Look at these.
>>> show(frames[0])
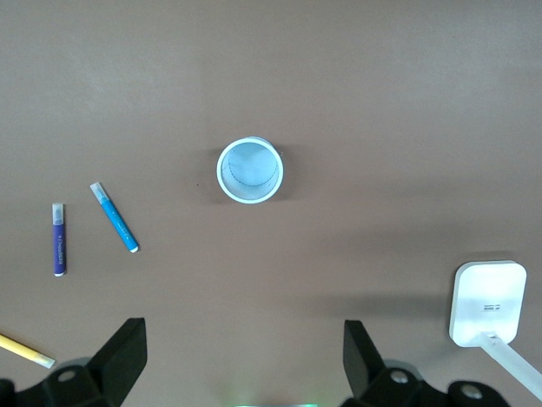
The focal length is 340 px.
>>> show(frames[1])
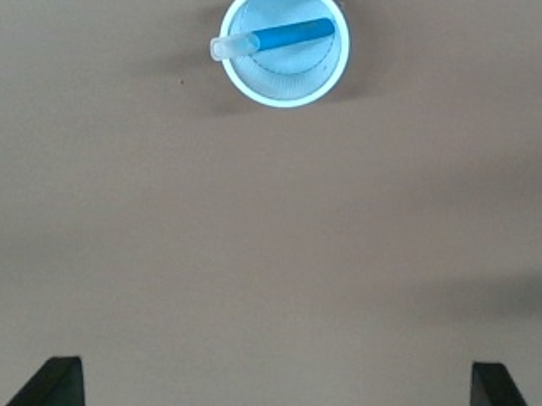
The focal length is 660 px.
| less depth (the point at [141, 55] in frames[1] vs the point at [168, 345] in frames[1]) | The point at [141, 55] in frames[1] |
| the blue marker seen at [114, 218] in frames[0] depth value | 56.6 cm |
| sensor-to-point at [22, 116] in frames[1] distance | 58.0 cm |
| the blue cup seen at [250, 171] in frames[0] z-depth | 54.7 cm |
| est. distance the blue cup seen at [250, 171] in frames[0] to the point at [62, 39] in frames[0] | 34.6 cm |
